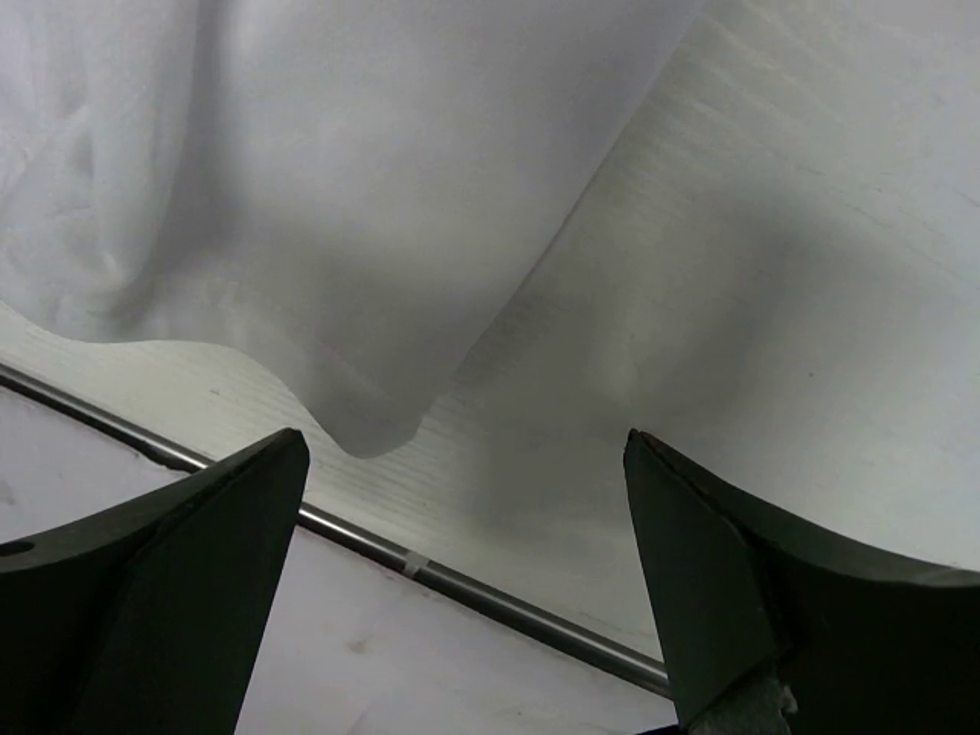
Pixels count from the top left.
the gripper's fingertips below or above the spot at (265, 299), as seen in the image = below
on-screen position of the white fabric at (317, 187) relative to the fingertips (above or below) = above
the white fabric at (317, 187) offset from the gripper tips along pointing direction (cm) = 3
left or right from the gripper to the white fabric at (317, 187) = left
